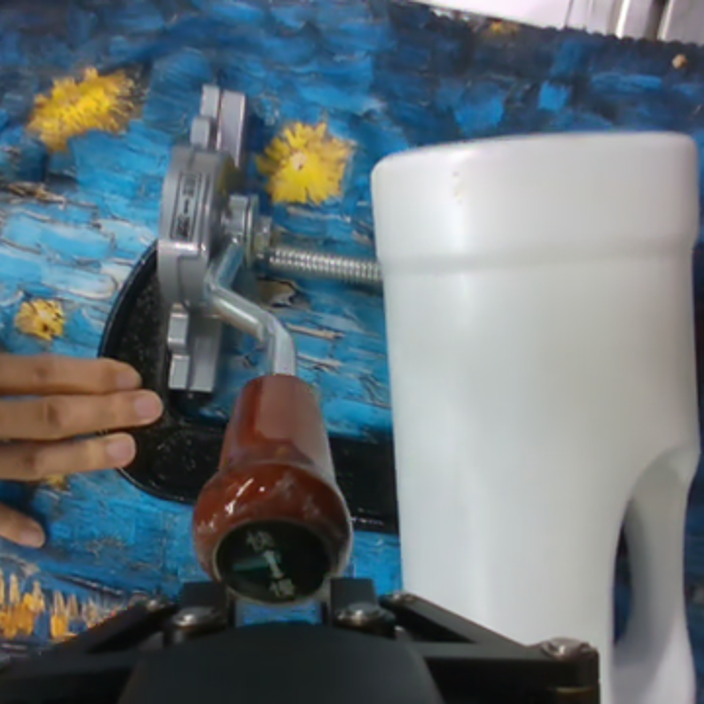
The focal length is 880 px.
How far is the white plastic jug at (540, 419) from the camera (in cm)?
34.9
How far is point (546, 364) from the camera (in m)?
0.328
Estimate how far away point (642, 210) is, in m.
0.327
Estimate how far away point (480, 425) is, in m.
0.335
